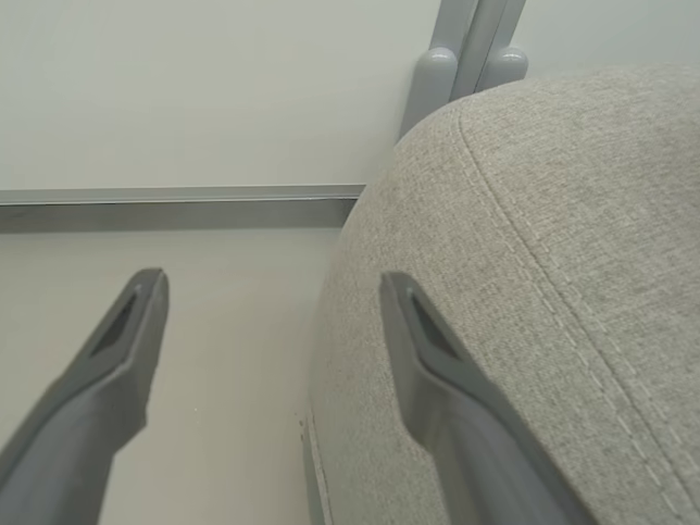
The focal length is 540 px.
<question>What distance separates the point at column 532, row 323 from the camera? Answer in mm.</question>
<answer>170 mm</answer>
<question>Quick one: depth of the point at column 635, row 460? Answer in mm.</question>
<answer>139 mm</answer>
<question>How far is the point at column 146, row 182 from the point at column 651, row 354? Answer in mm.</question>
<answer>492 mm</answer>
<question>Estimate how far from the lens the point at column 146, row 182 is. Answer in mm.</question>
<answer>532 mm</answer>
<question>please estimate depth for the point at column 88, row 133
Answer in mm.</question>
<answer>477 mm</answer>
